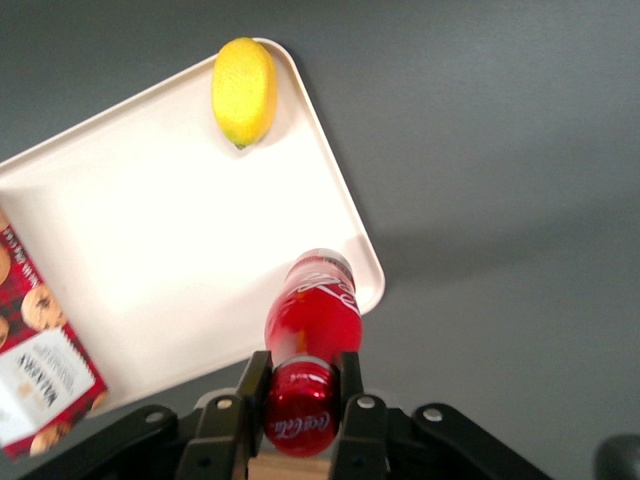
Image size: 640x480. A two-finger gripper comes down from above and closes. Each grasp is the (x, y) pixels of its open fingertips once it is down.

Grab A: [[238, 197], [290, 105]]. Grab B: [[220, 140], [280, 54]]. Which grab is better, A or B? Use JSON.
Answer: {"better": "B", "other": "slips"}

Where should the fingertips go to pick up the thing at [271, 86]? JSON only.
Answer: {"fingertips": [[208, 97], [289, 101]]}

